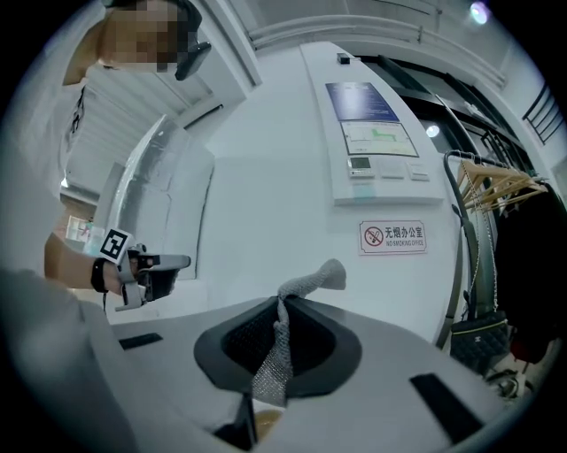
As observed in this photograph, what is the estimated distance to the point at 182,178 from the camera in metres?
0.488

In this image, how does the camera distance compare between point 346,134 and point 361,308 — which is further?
point 346,134

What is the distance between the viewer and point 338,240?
0.427m

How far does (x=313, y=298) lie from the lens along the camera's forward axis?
15.83 inches

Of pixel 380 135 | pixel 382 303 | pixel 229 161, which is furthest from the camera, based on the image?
pixel 229 161

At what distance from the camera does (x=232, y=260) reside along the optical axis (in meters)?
0.508

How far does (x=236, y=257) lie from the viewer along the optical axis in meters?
0.508

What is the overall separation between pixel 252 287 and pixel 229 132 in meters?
0.934

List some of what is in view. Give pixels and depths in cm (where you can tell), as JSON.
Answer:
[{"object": "grey woven mesh cloth", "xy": [271, 366]}, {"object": "red-and-white rectangular no-smoking sign", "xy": [392, 236], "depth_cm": 37.7}]

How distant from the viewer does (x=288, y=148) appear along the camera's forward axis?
57.4cm

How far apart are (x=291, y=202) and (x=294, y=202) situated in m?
0.014

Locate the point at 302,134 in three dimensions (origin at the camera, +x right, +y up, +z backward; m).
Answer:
(0.092, 0.463, -0.575)

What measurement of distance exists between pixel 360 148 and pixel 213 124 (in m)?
1.094

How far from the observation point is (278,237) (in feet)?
1.586

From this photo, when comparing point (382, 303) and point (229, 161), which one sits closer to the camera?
point (382, 303)

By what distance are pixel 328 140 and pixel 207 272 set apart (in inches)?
30.06

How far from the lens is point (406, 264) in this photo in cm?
34.2

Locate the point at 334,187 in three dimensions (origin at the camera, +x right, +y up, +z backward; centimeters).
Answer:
(17.1, 13.8, -42.5)
